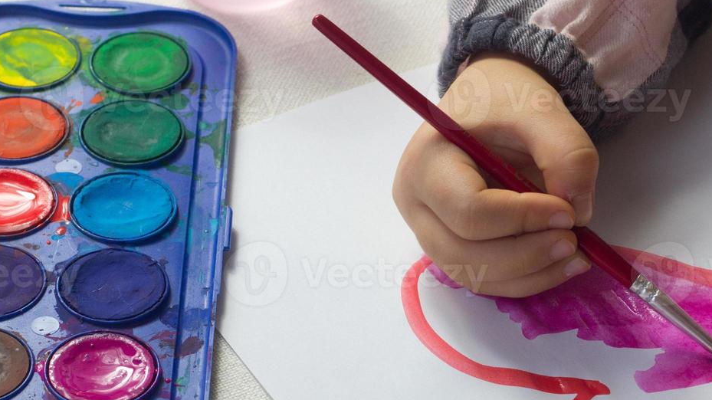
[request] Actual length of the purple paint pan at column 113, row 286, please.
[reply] ~0.03 meters
